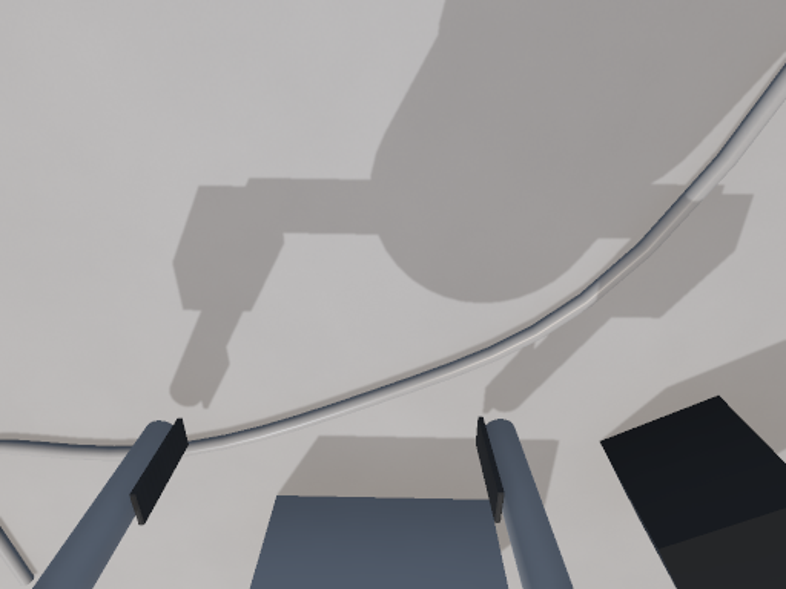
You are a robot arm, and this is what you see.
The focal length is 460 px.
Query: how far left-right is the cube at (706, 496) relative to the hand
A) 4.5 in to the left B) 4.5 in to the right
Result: B)
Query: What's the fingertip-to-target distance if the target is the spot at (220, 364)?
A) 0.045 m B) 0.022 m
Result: A)
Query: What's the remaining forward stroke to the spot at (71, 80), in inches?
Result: 0.4 in
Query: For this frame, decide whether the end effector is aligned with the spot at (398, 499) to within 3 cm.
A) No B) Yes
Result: A)
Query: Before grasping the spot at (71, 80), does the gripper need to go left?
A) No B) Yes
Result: B)
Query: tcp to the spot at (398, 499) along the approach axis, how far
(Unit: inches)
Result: 0.4 in
